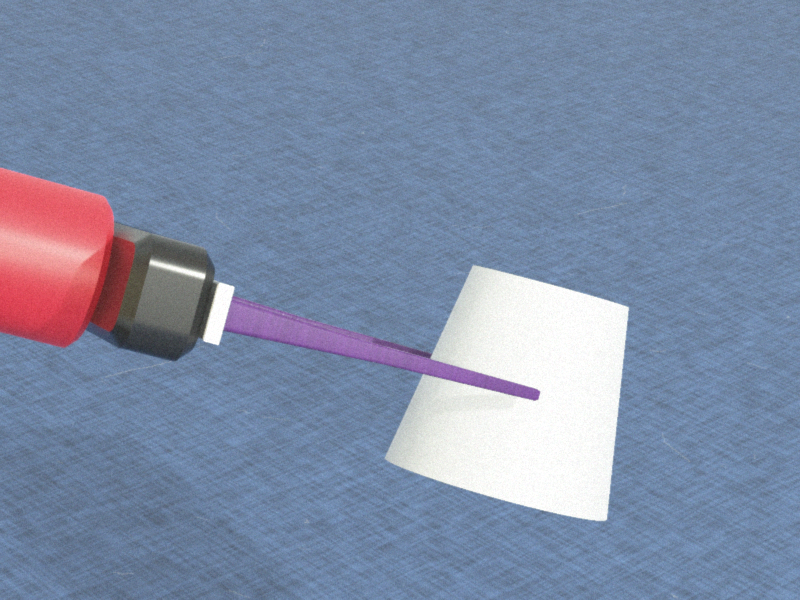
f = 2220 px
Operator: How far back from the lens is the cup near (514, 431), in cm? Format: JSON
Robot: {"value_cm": 80.0}
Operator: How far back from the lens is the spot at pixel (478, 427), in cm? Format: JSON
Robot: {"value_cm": 80.2}
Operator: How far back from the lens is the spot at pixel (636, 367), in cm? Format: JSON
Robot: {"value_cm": 122.2}
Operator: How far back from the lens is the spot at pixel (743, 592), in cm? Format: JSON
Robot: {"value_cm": 101.8}
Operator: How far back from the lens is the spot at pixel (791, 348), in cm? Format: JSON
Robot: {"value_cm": 125.2}
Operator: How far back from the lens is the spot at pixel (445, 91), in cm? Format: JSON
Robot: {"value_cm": 161.5}
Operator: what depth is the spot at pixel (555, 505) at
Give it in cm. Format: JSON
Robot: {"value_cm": 80.2}
